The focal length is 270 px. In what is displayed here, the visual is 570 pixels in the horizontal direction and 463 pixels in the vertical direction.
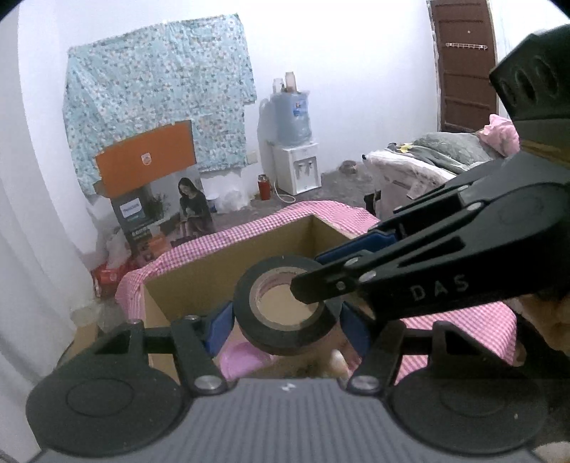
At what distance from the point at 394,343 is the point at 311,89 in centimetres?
220.4

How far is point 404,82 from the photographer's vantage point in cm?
220.8

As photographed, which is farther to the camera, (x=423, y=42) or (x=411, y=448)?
(x=423, y=42)

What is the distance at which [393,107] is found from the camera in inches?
89.77

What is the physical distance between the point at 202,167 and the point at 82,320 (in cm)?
130.5

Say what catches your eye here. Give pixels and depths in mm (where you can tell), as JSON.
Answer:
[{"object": "bed", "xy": [428, 157], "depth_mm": 793}, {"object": "open cardboard box", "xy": [200, 271], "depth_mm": 407}, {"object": "pink checked cloth", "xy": [463, 321], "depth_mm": 349}, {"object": "water dispenser", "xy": [296, 142]}]

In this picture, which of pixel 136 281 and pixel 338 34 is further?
pixel 338 34

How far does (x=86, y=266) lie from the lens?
1183mm

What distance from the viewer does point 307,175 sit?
1.972 metres

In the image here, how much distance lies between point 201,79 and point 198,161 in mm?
602

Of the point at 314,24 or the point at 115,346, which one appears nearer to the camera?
the point at 115,346

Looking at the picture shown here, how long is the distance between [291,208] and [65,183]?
4.648ft

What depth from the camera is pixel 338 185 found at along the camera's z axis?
206.3 cm

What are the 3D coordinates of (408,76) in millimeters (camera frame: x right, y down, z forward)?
(1273, -1763, 2195)

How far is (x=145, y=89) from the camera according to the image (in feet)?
4.506

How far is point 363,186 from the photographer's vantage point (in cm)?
200.0

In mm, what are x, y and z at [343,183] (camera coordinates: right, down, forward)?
(443, -474, 2067)

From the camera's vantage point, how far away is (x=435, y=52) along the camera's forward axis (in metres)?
2.178
